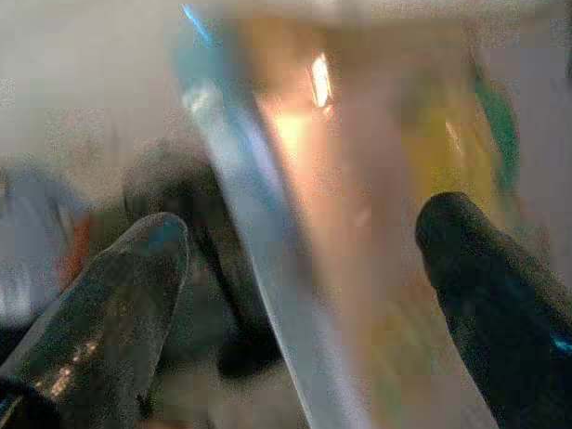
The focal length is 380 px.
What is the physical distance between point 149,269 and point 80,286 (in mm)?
13

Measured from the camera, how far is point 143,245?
0.08 meters

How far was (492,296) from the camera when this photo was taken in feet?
0.23

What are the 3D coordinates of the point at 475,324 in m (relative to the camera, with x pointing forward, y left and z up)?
(0.076, -0.038, -0.022)

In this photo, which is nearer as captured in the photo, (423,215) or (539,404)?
(539,404)

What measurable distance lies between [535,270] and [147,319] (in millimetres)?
74

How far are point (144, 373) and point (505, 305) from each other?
69mm

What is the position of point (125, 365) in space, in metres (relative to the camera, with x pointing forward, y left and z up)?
(0.066, 0.028, -0.027)

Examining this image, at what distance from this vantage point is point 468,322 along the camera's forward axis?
0.257 ft

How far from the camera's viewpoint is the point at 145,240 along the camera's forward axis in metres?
0.08

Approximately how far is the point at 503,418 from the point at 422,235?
44 millimetres

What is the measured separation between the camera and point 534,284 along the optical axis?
0.07 meters

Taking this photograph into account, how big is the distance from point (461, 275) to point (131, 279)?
6.8cm

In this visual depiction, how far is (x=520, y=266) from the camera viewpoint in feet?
0.23

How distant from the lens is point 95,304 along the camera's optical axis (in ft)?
0.21

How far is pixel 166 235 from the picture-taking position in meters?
0.09

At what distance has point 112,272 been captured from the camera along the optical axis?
6.8cm

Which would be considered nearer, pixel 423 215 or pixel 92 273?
pixel 92 273

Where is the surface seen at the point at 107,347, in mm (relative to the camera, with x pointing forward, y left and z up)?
(61, 29, -22)
